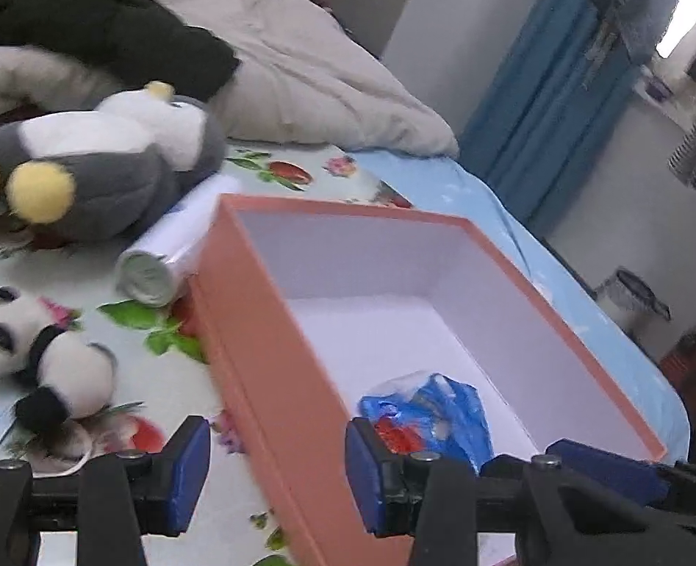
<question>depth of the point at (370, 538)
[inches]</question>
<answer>11.2 inches</answer>
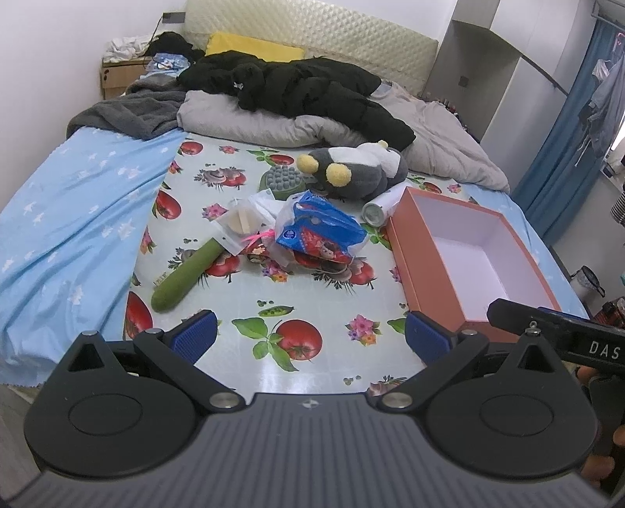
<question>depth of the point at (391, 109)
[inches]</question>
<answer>45.9 inches</answer>
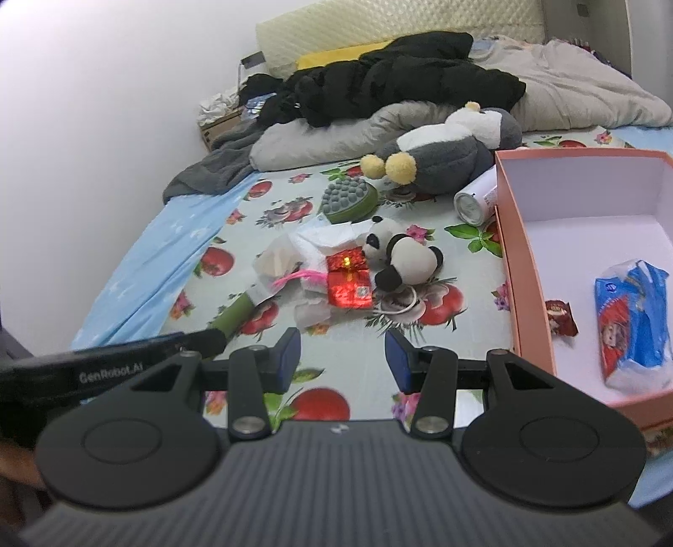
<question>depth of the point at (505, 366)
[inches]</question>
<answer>3.1 inches</answer>
